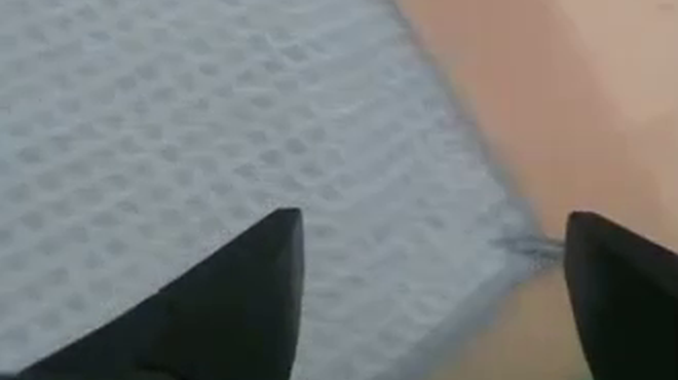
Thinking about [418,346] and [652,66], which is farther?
[652,66]

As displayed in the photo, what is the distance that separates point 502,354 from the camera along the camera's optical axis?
183 millimetres

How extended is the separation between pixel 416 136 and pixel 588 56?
72 mm

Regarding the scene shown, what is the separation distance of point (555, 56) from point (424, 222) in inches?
3.01

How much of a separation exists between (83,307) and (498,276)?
108 millimetres

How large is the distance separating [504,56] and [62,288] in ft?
0.470

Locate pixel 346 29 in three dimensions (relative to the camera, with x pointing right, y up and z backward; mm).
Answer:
(2, 48, -198)

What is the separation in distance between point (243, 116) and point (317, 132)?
21mm

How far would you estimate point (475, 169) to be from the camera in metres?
0.196

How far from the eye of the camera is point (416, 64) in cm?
20.1

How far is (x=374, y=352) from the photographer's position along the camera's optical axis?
175 millimetres

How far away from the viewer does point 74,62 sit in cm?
17.6

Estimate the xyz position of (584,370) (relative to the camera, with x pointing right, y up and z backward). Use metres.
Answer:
(0.069, -0.051, -0.188)

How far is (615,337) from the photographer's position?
0.096m

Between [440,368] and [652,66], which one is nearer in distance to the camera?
[440,368]

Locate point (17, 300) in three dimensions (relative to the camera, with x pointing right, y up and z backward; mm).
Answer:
(-73, -25, -158)

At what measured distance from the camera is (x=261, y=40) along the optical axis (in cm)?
19.0

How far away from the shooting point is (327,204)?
182 mm

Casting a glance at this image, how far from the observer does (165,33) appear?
184 millimetres

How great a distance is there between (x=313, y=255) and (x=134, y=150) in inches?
2.10

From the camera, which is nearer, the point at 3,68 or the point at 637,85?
the point at 3,68
